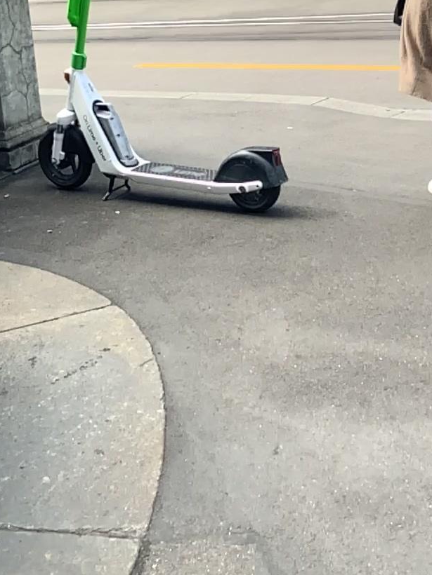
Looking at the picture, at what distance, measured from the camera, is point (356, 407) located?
3.01 meters

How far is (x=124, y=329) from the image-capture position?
3.56m

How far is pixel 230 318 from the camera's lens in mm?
3607

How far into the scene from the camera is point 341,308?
3.63 metres

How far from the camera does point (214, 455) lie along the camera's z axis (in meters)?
2.83

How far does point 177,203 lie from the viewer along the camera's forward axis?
4717mm

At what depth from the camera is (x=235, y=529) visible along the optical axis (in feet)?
8.33

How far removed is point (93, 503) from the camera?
2652 mm

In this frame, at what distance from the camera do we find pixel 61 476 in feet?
9.05
